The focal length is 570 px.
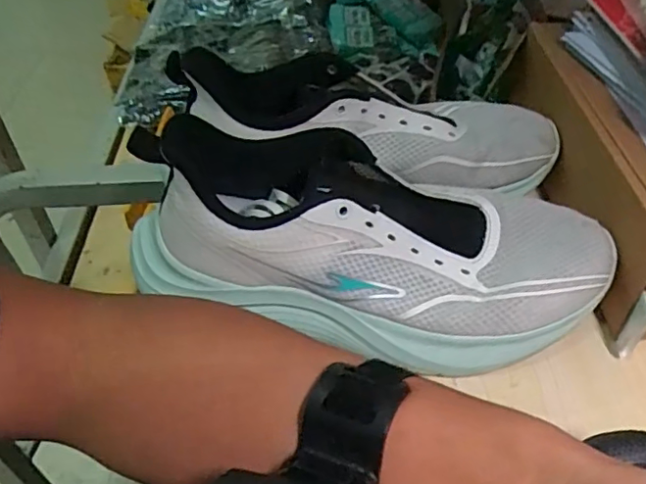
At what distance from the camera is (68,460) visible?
3.426 ft

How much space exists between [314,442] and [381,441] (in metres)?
0.03

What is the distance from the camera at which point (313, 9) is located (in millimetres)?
1255

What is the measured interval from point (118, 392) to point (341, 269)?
123 millimetres

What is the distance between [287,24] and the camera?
1.22 metres

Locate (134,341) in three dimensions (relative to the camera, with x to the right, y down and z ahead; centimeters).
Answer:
(-8.6, 4.5, 26.2)

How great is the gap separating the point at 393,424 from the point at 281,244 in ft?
0.36

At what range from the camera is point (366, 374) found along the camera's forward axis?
24.7 cm

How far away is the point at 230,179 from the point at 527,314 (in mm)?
185

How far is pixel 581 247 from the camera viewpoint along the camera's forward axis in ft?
1.05

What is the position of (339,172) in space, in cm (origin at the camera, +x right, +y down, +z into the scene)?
(1.0, -4.0, 32.9)

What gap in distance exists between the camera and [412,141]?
0.38 m

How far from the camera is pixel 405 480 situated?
0.720ft

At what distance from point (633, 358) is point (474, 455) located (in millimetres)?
182

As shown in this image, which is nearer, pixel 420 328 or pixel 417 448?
pixel 417 448

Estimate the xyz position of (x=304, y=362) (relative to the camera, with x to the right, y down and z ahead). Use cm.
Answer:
(-0.8, 5.3, 25.2)

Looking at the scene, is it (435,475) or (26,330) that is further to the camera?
(26,330)

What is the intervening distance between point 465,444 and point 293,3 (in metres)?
1.21

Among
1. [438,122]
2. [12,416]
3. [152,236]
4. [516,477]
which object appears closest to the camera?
[516,477]

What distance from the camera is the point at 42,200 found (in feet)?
1.94

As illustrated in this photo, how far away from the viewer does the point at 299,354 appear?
25.6 cm

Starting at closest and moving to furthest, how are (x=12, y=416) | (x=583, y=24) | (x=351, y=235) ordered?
1. (x=12, y=416)
2. (x=351, y=235)
3. (x=583, y=24)

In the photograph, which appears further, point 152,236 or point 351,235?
point 152,236
